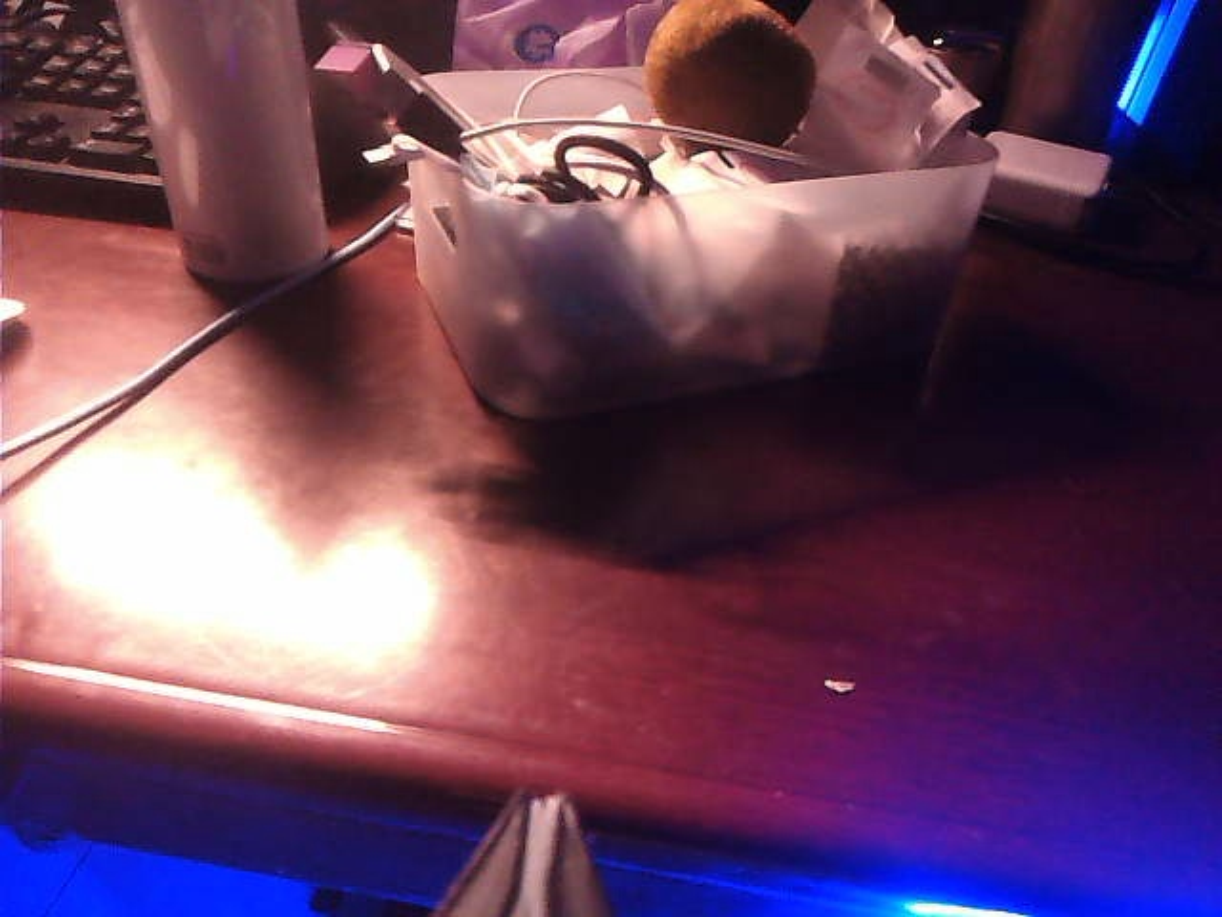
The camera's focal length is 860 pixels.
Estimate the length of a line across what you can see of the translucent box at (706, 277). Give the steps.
Real size ≈ 22.8 cm
Opposite edges: (423, 290), (958, 267)
Size in pixels = √((958 − 423)² + (290 − 267)²) = 535 px
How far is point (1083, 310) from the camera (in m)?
0.434
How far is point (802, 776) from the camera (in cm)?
21.8
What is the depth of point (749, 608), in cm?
26.1
